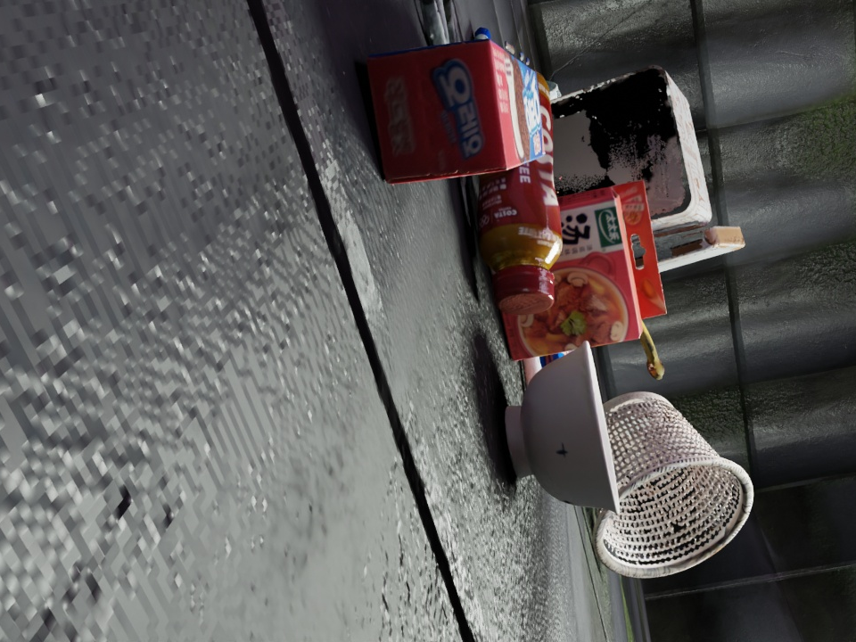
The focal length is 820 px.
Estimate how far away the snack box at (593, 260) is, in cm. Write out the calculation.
Edge pixels: (501, 314), (662, 285)
Actual size ~ 12.5 cm
Apparent size = sqrt((662 - 501)**2 + (314 - 285)**2) = 164 px
Distance from the camera = focal length * actual size / apparent size = 820 * 12.5 / 164 = 62.5 cm
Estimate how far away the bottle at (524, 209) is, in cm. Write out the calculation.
Edge pixels: (538, 77), (553, 297)
Actual size ~ 15.3 cm
Apparent size = sqrt((553 - 538)**2 + (297 - 77)**2) = 221 px
Distance from the camera = focal length * actual size / apparent size = 820 * 15.3 / 221 = 56.8 cm
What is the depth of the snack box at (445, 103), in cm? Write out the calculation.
Edge pixels: (375, 122), (539, 99)
Actual size ~ 8.8 cm
Apparent size = sqrt((539 - 375)**2 + (122 - 99)**2) = 166 px
Distance from the camera = focal length * actual size / apparent size = 820 * 8.8 / 166 = 43.5 cm
